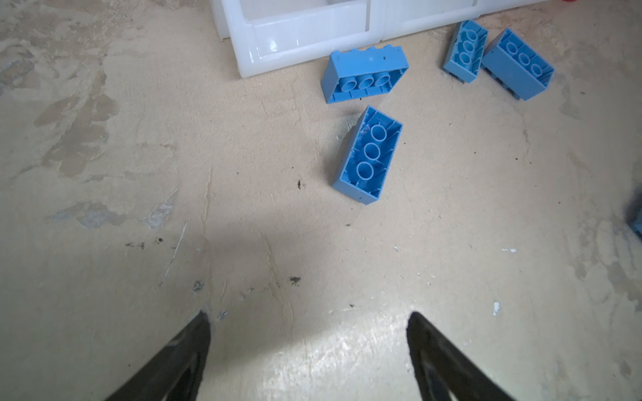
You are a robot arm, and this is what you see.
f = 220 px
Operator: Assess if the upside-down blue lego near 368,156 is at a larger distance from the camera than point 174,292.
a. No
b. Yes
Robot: b
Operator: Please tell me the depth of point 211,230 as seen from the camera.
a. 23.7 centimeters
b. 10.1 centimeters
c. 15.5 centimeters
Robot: c
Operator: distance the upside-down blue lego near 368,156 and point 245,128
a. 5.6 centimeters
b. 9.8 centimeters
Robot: b
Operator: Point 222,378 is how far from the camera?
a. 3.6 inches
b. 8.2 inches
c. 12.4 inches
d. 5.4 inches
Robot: d
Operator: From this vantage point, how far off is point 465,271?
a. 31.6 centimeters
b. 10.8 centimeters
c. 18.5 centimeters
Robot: c
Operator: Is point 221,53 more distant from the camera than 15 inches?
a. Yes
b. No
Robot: b
